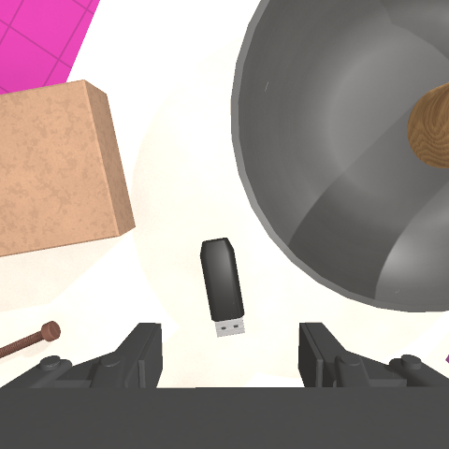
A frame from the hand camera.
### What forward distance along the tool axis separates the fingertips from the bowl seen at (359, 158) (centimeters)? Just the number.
5.6

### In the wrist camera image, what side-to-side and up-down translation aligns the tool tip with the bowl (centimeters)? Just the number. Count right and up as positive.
6.1, 6.5

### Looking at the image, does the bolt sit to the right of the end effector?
no

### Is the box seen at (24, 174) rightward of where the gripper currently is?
no

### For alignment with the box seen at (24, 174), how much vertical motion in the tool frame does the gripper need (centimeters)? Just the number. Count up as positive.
5.7

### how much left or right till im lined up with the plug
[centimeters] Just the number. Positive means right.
-0.3

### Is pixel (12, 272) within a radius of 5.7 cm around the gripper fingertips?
no

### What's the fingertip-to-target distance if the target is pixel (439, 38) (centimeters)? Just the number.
16.0

